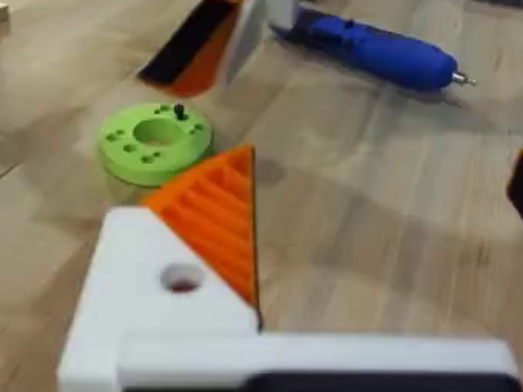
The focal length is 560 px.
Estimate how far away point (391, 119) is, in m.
0.52
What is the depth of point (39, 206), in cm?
38.9
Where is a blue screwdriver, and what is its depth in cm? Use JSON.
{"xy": [398, 57], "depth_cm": 55.2}
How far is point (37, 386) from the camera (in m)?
0.29
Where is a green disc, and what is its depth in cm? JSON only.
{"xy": [155, 141], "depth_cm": 45.5}
